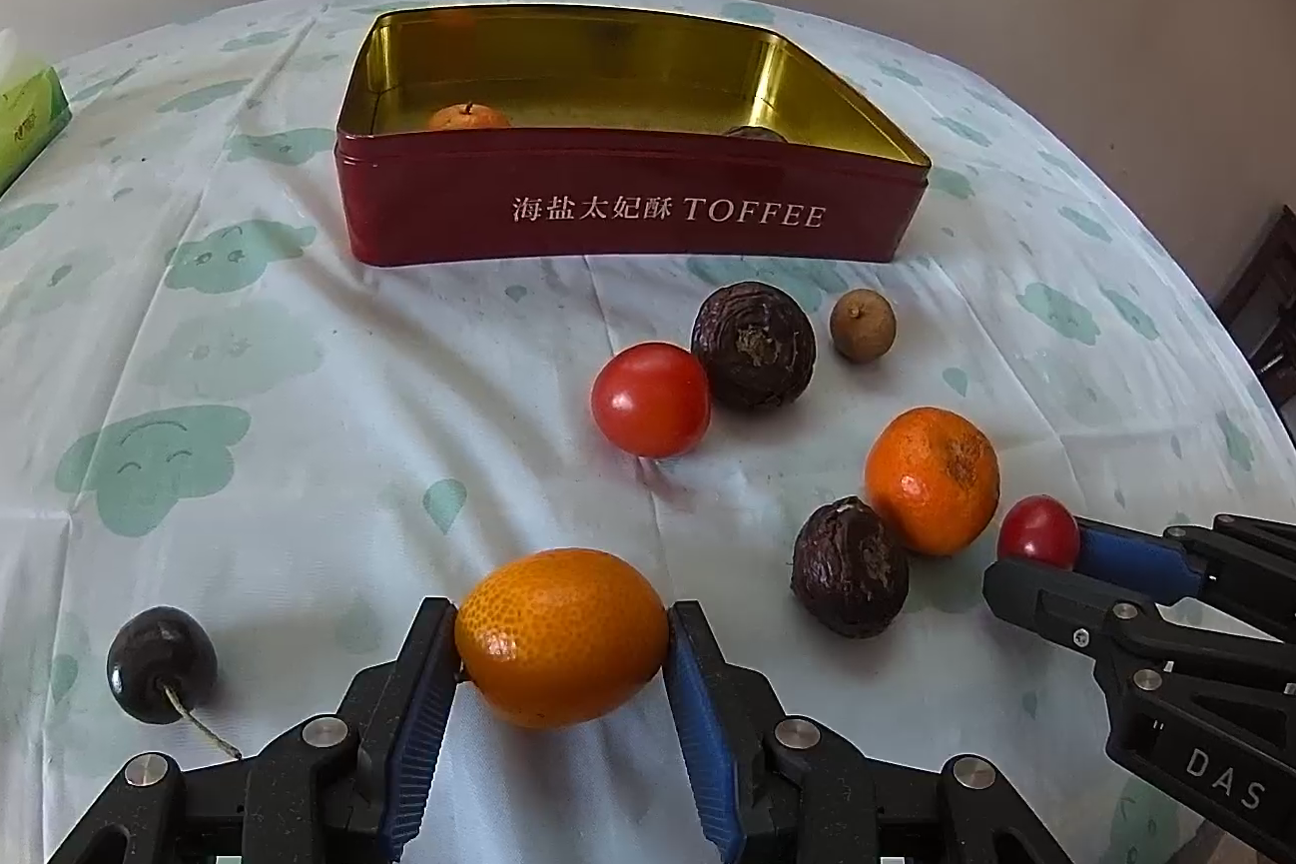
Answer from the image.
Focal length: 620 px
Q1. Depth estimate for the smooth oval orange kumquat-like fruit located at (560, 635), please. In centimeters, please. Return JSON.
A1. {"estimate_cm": 10.3}

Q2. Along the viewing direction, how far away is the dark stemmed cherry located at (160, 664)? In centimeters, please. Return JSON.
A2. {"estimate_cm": 10.6}

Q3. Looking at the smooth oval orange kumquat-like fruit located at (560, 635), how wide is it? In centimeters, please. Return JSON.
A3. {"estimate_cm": 3.7}

